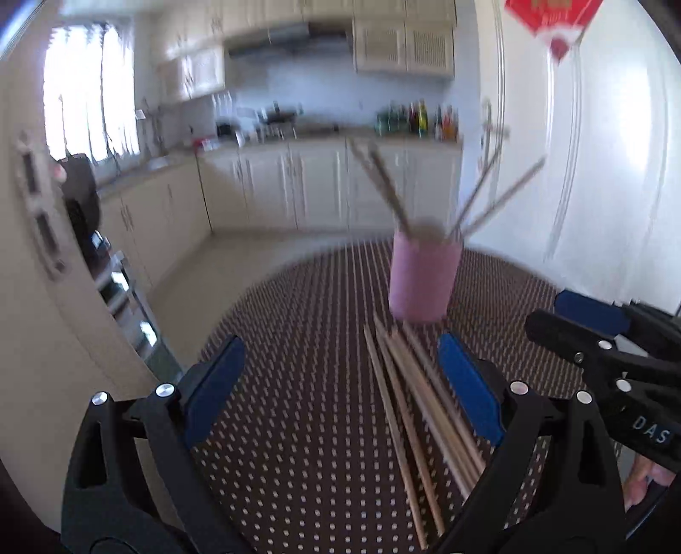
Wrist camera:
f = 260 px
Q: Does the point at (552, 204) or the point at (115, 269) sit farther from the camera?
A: The point at (115, 269).
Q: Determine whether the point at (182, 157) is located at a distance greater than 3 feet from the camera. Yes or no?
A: Yes.
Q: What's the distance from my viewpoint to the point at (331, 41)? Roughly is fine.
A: 4 feet.
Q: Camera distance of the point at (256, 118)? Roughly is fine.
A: 7 feet.
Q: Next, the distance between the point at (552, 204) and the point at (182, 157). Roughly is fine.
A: 7 feet.
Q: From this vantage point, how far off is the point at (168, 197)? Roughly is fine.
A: 5 feet.
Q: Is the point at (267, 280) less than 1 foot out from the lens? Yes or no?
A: No.
